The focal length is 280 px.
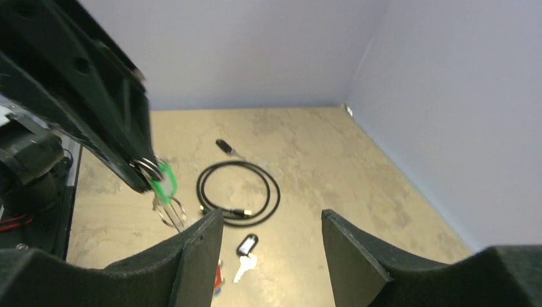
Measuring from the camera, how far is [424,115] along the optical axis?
675 mm

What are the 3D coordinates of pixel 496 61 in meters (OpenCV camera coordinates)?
(0.422, -0.183, 0.526)

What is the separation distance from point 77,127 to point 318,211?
461 millimetres

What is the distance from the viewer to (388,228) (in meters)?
0.566

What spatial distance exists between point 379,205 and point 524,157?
0.271 metres

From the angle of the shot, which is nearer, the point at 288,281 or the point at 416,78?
the point at 288,281

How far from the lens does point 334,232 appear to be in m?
0.115

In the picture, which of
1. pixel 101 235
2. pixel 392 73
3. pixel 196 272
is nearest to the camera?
pixel 196 272

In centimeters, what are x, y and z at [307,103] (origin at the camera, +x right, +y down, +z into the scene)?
(10.1, -17.1, 89.0)

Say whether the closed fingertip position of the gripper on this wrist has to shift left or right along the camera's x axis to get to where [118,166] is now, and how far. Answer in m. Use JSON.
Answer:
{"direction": "left", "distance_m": 0.097}

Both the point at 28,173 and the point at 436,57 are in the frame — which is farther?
the point at 436,57

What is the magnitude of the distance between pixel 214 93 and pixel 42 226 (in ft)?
1.536

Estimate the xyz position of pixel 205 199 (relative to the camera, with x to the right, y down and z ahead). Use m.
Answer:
(-0.131, 0.078, 0.516)

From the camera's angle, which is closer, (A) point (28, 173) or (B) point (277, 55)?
(A) point (28, 173)

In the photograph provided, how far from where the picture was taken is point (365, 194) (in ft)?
2.062

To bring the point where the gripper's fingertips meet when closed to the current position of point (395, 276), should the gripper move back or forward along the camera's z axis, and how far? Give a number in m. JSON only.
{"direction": "back", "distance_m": 0.090}

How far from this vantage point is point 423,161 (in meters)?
0.689

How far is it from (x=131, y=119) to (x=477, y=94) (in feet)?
2.094

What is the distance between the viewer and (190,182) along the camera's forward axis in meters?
0.541

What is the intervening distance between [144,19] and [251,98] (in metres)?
0.327

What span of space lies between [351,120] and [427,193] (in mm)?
308

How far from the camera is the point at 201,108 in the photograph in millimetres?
755

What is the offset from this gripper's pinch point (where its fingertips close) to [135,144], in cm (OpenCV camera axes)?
(-8.9, -3.5, 3.0)

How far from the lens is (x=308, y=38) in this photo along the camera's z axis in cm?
73.6

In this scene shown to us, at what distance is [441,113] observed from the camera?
0.634 metres

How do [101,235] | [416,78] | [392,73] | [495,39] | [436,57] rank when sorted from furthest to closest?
[392,73] > [416,78] > [436,57] > [495,39] > [101,235]

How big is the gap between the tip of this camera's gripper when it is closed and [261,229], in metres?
0.364
